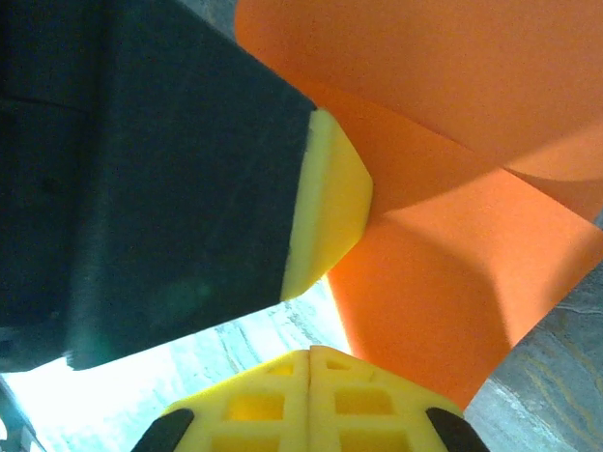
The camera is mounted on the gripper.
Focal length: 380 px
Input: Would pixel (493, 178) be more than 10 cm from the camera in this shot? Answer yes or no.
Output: no
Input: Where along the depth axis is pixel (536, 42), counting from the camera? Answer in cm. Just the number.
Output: 7.5
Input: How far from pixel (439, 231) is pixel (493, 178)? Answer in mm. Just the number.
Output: 17
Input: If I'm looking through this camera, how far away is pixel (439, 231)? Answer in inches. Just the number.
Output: 3.6
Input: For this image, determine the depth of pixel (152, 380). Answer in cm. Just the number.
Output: 17.3
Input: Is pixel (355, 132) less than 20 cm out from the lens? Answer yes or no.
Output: yes
